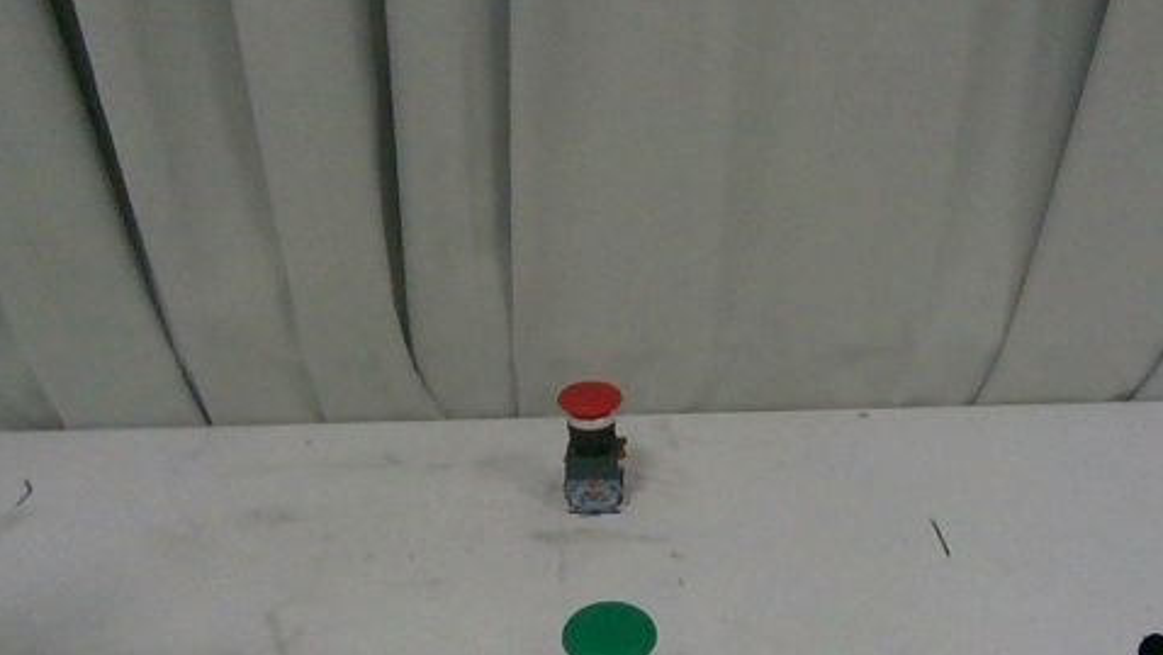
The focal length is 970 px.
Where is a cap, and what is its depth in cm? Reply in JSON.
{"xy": [611, 636], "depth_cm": 38.8}
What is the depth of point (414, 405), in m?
0.702
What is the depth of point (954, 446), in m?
0.665
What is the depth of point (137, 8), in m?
0.530
